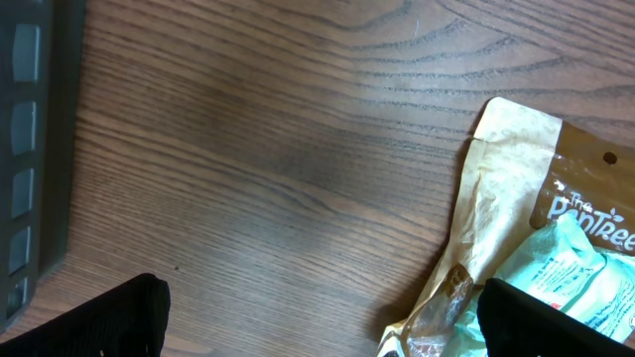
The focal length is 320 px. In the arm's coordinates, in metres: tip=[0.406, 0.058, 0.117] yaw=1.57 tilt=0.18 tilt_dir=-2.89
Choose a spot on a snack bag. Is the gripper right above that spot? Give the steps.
Snack bag: pixel (546, 172)
Spot straight below the gripper: (326, 179)
Error right in the image ≈ 0.130 m
Error up in the image ≈ 0.011 m
Image right, in the arm's axes = (cos(yaw), sin(yaw)) = (cos(1.57), sin(1.57)) = (0.001, 1.000)
Image up, in the arm's axes = (-sin(yaw), cos(yaw)) = (-1.000, 0.001)
Move = error right × image right + error up × image up = 0.130 × (0.001, 1.000) + 0.011 × (-1.000, 0.001) = (-0.011, 0.130) m
Goal = tip + move = (0.406, 0.058) + (-0.011, 0.130) = (0.395, 0.188) m
Length of the move = √((-0.011)² + 0.130²) = 0.130 m
Lined up (within 0.02 m)? 0.130 ≥ 0.02, so no
